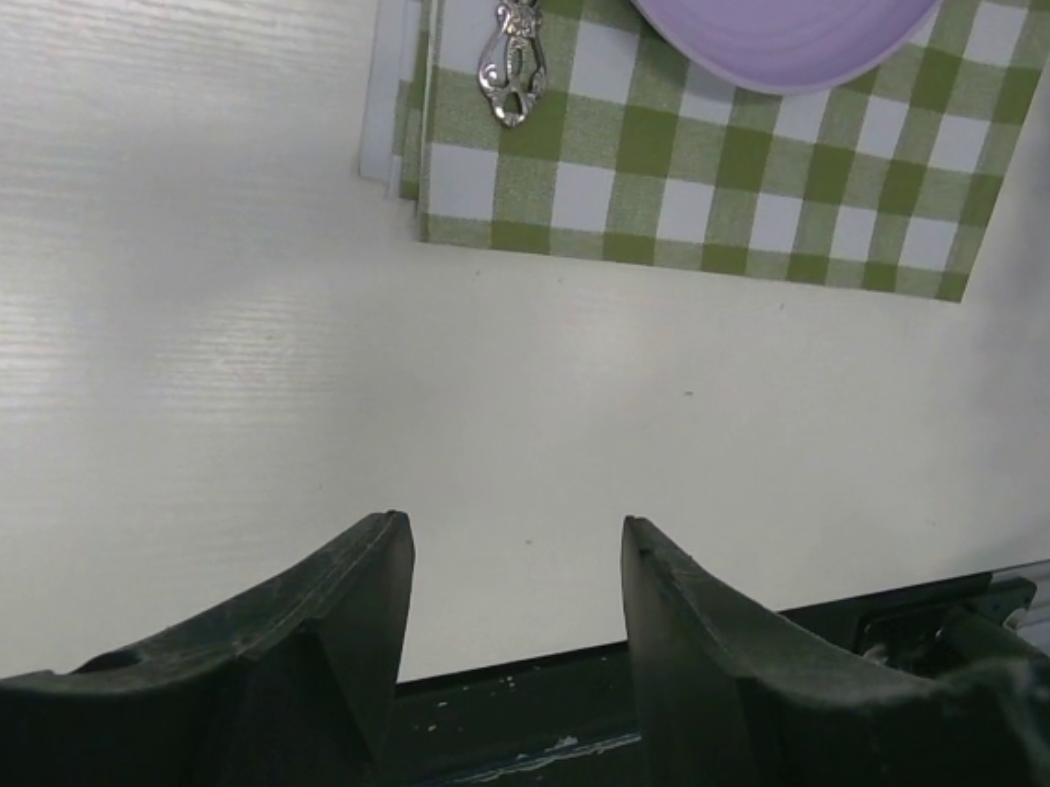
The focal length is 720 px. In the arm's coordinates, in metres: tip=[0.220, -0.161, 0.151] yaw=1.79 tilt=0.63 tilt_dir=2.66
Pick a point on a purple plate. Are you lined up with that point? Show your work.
Purple plate: pixel (771, 45)
Going straight down, the gripper lands at: (364, 344)
Gap right in the image ≈ 0.168 m
Gap up in the image ≈ 0.105 m
Image right, in the arm's axes = (cos(yaw), sin(yaw)) = (cos(1.79), sin(1.79)) = (-0.217, 0.976)
Image up, in the arm's axes = (-sin(yaw), cos(yaw)) = (-0.976, -0.217)
Move = gap right × image right + gap up × image up = 0.168 × (-0.217, 0.976) + 0.105 × (-0.976, -0.217) = (-0.139, 0.141) m
New position = tip + move = (0.220, -0.161) + (-0.139, 0.141) = (0.081, -0.020) m
Distance to move = √((-0.139)² + 0.141²) = 0.198 m
Lined up (within 0.02 m)? 0.198 ≥ 0.02, so no
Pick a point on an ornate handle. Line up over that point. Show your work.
Ornate handle: pixel (513, 81)
Going straight down, the gripper lands at: (364, 344)
Gap right in the image ≈ 0.060 m
Gap up in the image ≈ 0.090 m
Image right, in the arm's axes = (cos(yaw), sin(yaw)) = (cos(1.79), sin(1.79)) = (-0.217, 0.976)
Image up, in the arm's axes = (-sin(yaw), cos(yaw)) = (-0.976, -0.217)
Move = gap right × image right + gap up × image up = 0.060 × (-0.217, 0.976) + 0.090 × (-0.976, -0.217) = (-0.101, 0.039) m
New position = tip + move = (0.220, -0.161) + (-0.101, 0.039) = (0.119, -0.122) m
Distance to move = √((-0.101)² + 0.039²) = 0.108 m
Already lined up (within 0.02 m)? 0.108 ≥ 0.02, so no
